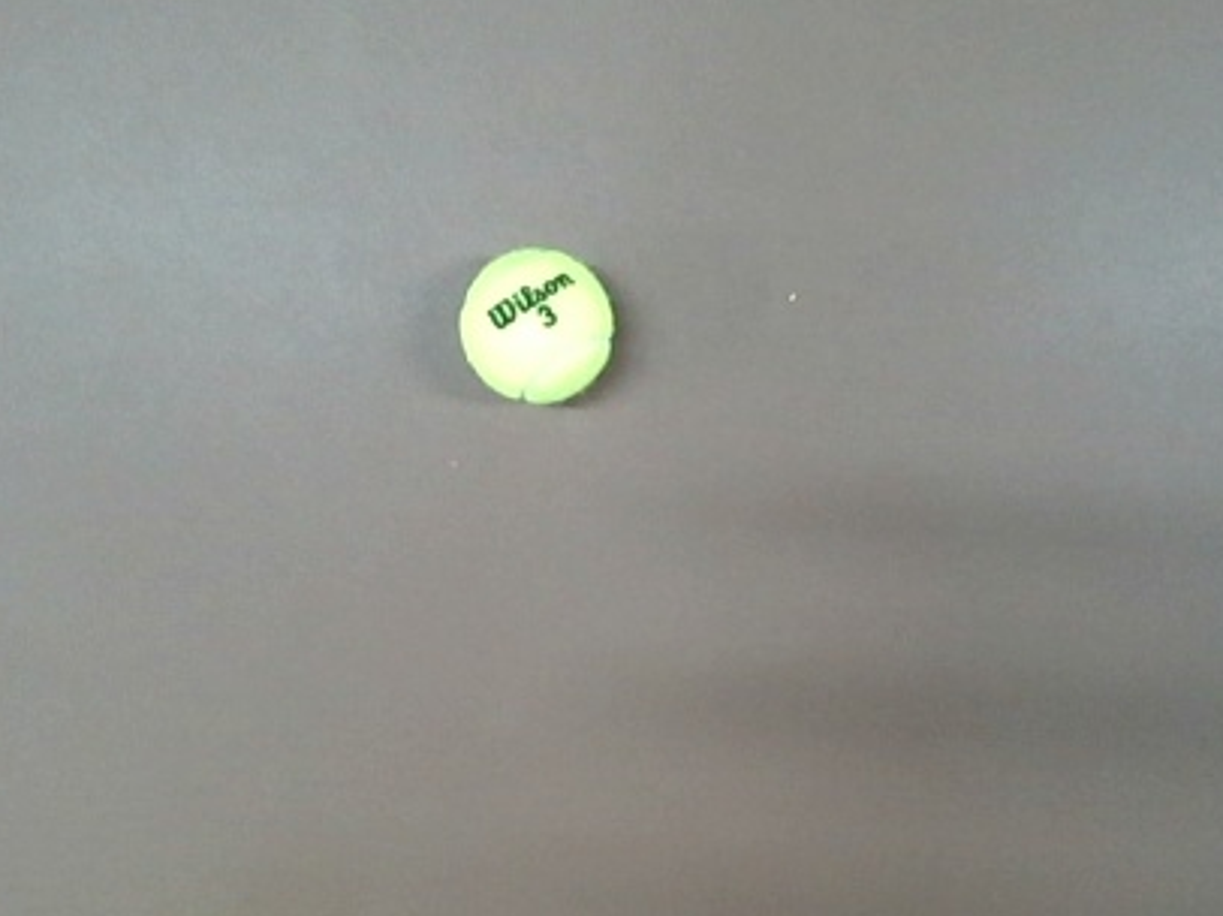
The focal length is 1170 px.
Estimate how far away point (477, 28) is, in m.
0.535
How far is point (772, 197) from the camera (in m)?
0.554
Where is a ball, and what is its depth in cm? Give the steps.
Pixel: (537, 317)
Endpoints: (537, 248), (537, 402)
Apparent span = 402 − 248 = 154 px
Real span ≈ 6.6 cm
Depth = focal length × real span ÷ apparent span = 1170 × 6.6 ÷ 154 = 50.1 cm
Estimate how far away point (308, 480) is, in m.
0.576
